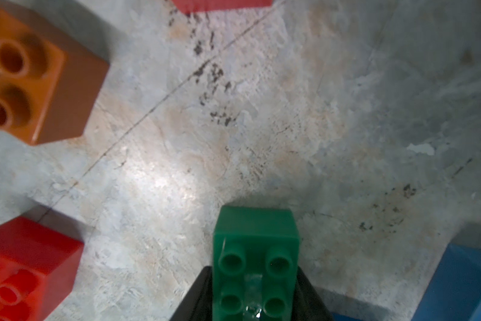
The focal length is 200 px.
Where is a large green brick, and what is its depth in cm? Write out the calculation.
Pixel: (256, 236)
Opposite edges: (213, 274), (296, 277)
Size in the image = sqrt((296 - 213)^2 + (277 - 274)^2) = 83 px
Actual size ≈ 3.1 cm
Depth = focal length * actual size / size in the image = 200 * 3.1 / 83 = 7.5 cm
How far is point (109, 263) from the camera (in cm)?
10.1
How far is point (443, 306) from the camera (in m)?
0.088
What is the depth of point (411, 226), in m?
0.094
